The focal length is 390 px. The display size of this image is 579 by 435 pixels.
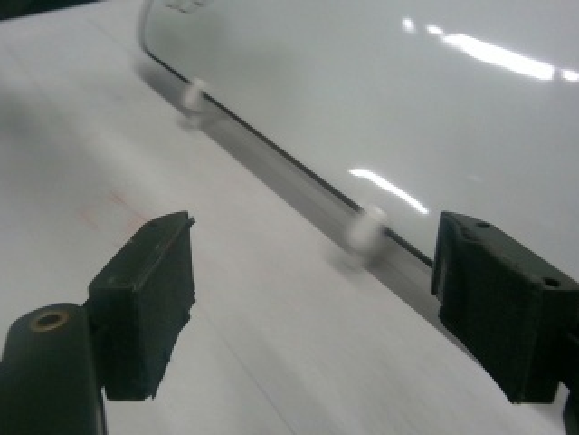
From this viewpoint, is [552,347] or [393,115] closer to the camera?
[552,347]

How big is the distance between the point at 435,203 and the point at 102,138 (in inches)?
9.35

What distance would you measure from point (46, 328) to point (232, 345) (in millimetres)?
124

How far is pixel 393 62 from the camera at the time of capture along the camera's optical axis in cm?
19.6

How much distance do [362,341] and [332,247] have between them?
5.6cm

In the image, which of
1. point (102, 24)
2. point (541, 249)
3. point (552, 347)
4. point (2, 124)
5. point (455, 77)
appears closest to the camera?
point (552, 347)

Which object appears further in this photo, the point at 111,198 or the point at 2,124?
the point at 2,124

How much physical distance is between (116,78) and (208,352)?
28.1cm

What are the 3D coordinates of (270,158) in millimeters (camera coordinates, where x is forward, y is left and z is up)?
(273, 13, 41)

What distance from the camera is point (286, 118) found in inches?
9.18

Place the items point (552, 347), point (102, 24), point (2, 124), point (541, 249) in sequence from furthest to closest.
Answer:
point (102, 24), point (2, 124), point (541, 249), point (552, 347)

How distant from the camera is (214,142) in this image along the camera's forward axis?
28.6 cm

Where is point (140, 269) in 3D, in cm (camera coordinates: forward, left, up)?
(7.2, 2.8, -1.0)

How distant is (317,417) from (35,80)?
368 mm

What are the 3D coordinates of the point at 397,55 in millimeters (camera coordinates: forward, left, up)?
(196, -53, 80)

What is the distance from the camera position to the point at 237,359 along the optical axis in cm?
17.5

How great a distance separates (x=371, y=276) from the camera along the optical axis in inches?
8.13

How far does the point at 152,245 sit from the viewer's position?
81 mm

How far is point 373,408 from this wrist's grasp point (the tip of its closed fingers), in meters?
0.09

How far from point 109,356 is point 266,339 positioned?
0.393 ft

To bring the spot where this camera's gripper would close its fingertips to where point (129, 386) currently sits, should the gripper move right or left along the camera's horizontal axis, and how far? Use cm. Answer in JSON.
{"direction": "left", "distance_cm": 3.4}

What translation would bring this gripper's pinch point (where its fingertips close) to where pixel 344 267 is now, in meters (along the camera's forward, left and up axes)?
(0.098, -0.024, -0.020)

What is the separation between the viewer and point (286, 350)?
0.18 m

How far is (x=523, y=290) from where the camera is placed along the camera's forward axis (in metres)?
0.07

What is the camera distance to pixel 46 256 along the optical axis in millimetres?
213

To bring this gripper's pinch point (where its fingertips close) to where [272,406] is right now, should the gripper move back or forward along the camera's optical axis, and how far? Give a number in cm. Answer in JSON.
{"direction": "forward", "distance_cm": 4.9}

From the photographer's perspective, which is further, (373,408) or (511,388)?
(373,408)
